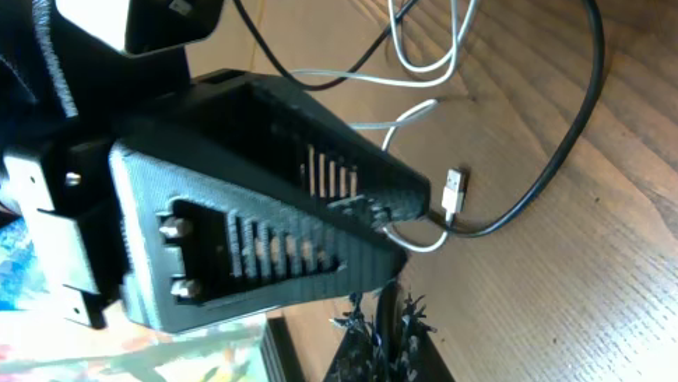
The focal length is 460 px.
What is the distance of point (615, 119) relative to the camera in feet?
0.61

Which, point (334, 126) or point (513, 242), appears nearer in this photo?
point (334, 126)

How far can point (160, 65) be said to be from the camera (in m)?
0.16

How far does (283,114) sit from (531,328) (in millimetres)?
166

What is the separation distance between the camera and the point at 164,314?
0.455 feet

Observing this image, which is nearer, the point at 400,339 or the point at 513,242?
the point at 400,339

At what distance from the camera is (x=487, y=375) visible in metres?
0.26

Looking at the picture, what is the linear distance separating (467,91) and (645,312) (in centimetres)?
15.6

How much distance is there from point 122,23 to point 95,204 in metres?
0.05

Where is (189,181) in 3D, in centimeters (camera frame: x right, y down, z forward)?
(-3.8, -0.3, 12.0)

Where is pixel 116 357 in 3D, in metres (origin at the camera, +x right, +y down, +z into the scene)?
(-0.507, 0.381, 1.075)

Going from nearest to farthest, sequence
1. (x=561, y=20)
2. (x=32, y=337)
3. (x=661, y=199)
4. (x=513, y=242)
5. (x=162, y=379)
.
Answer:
(x=661, y=199) → (x=561, y=20) → (x=513, y=242) → (x=32, y=337) → (x=162, y=379)

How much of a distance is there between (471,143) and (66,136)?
0.692 ft

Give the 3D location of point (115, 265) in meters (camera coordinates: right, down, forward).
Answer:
(-0.066, 0.022, 0.140)

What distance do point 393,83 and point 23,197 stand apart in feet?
0.89

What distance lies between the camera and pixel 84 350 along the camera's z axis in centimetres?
102.9

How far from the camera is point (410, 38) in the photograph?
13.17 inches

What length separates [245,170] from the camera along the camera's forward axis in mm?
127

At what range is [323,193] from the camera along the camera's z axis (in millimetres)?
177

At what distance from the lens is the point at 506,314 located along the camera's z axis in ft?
0.80

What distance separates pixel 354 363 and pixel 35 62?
0.16 m

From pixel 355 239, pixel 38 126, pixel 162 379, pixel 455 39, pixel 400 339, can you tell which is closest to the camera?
pixel 400 339

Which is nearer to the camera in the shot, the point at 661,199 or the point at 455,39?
the point at 661,199
